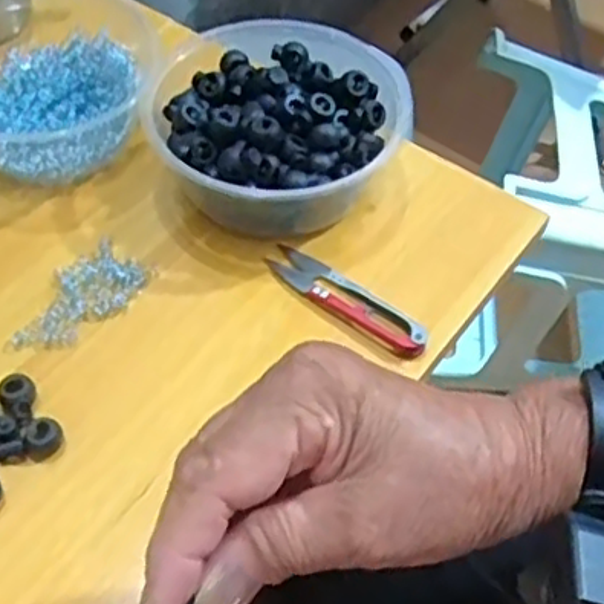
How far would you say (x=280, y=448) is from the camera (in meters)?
0.25

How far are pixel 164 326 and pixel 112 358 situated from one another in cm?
3.3

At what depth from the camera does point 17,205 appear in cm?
49.9

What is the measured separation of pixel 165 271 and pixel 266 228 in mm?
61

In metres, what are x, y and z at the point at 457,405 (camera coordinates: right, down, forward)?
(0.050, 0.033, 0.273)

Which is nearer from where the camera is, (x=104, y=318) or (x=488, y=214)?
(x=104, y=318)

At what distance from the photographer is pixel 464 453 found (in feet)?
0.86

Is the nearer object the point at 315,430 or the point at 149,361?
the point at 315,430

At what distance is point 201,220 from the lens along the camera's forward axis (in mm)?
488

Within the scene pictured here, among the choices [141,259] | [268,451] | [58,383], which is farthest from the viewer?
[141,259]

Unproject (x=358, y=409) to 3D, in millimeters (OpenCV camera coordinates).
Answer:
(17, 32, 254)

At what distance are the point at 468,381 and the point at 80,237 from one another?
0.59 m

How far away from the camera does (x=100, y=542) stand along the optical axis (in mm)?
377

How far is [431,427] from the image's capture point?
0.862 feet

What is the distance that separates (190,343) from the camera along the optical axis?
446mm

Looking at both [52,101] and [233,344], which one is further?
[52,101]

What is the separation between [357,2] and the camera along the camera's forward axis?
4.271 feet

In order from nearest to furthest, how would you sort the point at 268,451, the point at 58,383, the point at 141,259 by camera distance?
the point at 268,451, the point at 58,383, the point at 141,259

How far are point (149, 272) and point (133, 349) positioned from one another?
1.86 inches

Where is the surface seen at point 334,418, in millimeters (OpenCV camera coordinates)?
(9, 34, 250)

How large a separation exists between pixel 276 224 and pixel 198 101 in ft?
0.26

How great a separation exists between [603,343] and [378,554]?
909 mm

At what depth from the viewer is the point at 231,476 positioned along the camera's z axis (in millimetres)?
247
